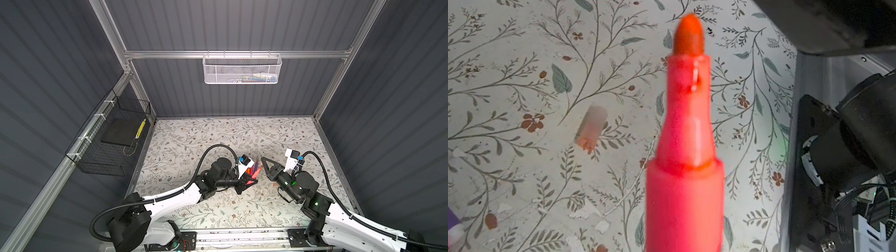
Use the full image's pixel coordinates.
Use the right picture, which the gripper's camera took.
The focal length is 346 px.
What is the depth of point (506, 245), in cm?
23.7
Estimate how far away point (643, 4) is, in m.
0.45
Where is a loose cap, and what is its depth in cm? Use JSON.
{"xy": [591, 126], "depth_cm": 30.9}
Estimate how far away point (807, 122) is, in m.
0.43
